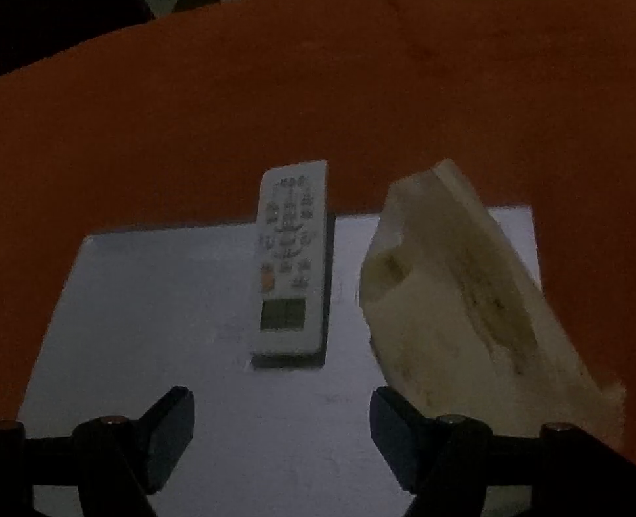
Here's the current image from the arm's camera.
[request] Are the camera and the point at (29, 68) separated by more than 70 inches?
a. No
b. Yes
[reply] a
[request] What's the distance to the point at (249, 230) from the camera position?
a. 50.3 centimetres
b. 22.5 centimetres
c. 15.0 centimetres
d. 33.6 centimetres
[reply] d
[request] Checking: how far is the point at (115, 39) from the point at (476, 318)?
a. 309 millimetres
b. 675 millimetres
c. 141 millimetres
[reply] b
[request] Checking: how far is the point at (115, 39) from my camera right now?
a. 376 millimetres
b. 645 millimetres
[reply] b
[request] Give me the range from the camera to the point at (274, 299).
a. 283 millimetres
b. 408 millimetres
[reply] a
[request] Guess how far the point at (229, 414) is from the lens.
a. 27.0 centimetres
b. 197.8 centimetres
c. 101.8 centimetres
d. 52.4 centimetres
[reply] a
